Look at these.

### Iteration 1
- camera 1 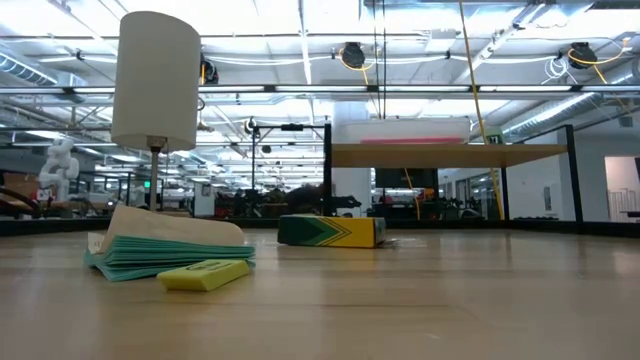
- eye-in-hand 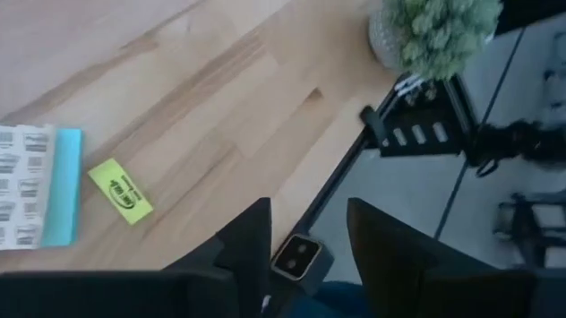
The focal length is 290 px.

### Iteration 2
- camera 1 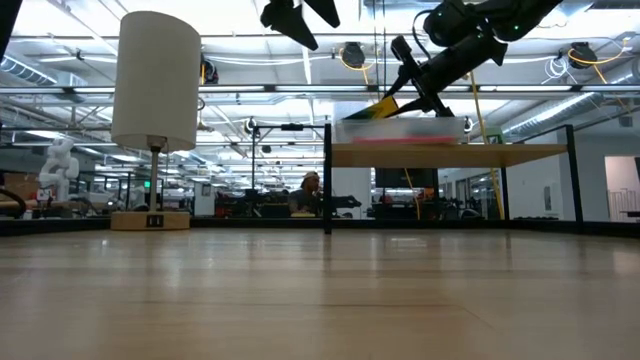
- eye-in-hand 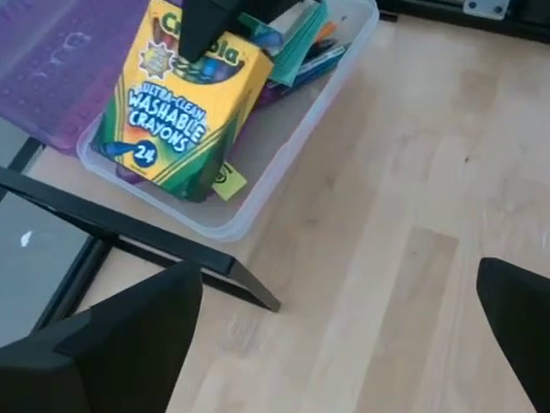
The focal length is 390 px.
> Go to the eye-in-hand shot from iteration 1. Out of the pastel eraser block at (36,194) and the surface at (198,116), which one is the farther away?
The surface at (198,116).
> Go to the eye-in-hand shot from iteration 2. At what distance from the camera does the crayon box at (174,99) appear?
0.240 m.
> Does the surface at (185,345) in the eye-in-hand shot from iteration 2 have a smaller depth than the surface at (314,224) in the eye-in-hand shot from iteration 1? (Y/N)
Y.
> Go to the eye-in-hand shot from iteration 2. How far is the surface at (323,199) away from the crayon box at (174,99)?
0.225 m.
